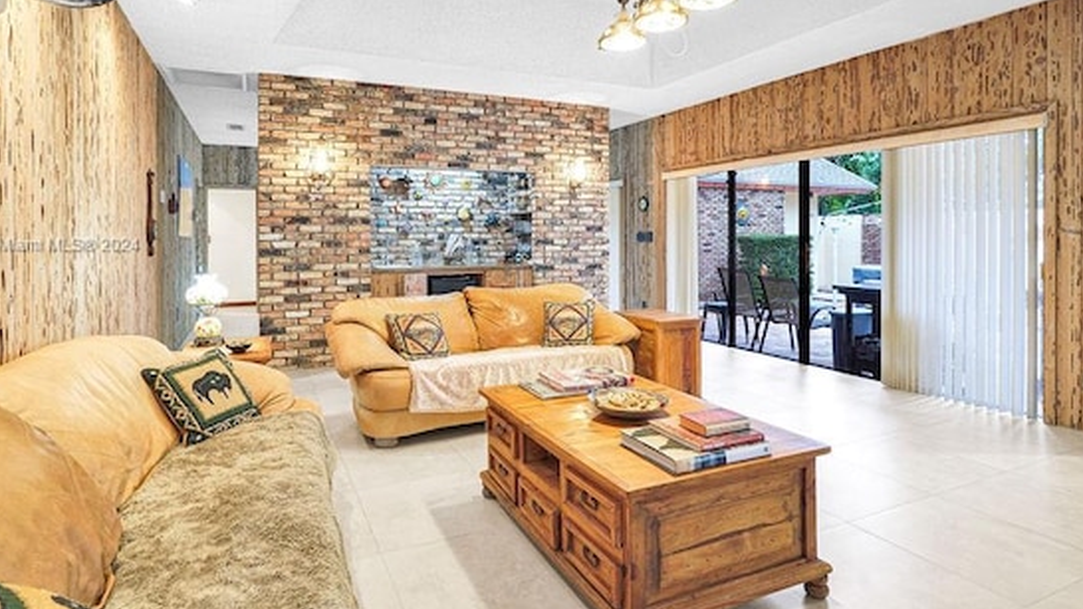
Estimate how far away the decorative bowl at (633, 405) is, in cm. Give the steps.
Edges: (591, 403), (668, 403)
Actual span ≈ 31.2 cm
Span in the image = 668 - 591 = 77 px
Focal length ≈ 580 px
Distance from the camera = focal length * actual span / span in the image = 580 * 31.2 / 77 = 235.0 cm
